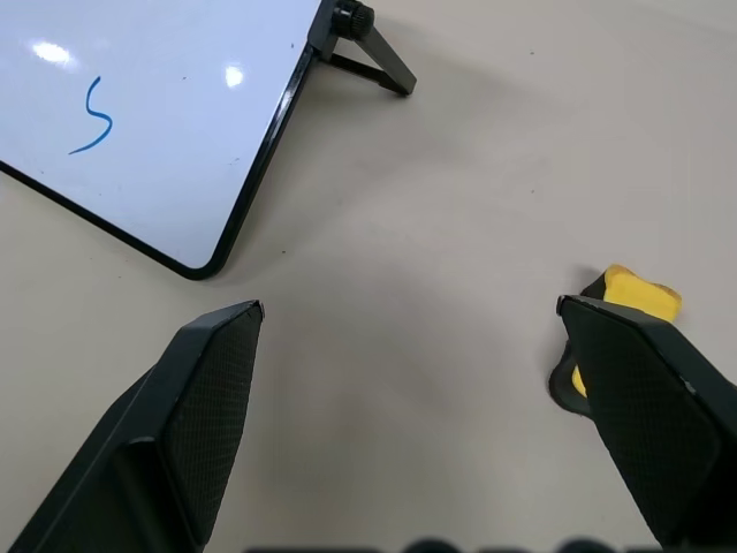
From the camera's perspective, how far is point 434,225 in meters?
0.219

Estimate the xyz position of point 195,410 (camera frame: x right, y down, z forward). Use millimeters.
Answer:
(-24, 20, 66)

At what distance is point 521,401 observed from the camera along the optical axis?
186 millimetres

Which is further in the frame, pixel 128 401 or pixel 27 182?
pixel 27 182

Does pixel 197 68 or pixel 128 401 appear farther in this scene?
pixel 197 68

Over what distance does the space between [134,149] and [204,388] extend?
0.187 m

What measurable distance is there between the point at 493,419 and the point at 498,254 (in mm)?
77

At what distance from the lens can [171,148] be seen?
8.32 inches

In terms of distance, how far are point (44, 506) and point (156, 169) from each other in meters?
0.187

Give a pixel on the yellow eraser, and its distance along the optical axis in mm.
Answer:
(639, 294), 180 mm

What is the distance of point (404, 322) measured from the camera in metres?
0.200

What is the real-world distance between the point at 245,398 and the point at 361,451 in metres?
0.089

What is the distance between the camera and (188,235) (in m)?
0.209

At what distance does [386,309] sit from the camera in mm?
202

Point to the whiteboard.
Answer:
[174, 115]

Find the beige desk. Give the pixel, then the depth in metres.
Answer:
[438, 207], 0.222 metres

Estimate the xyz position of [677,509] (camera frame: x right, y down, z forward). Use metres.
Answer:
(0.046, 0.034, 0.066)

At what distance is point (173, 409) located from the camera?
2.42 inches

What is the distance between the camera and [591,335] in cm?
9.0
